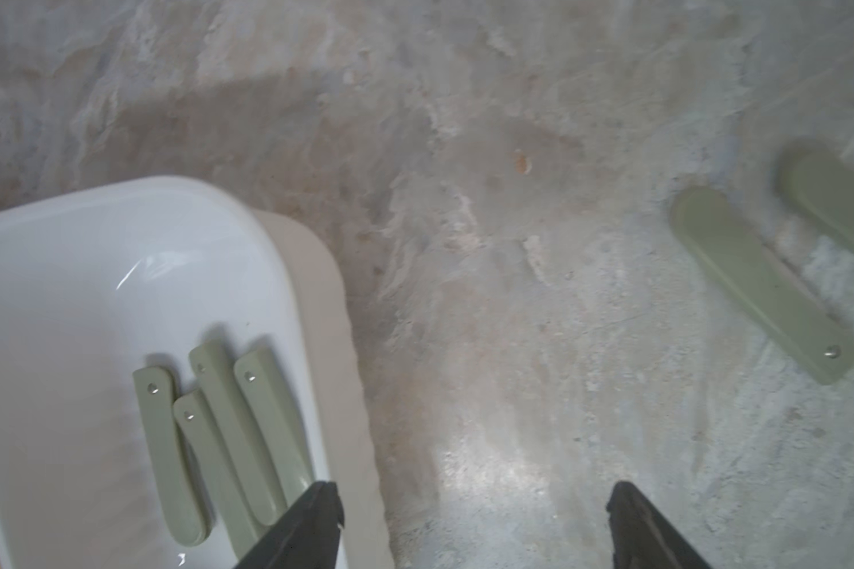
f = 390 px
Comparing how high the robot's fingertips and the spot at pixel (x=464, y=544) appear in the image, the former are higher.
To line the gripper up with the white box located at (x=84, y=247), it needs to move 18.9 cm to the left.
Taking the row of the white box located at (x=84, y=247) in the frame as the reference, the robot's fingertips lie below it.
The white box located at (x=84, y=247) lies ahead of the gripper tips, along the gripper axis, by 10.9 cm.
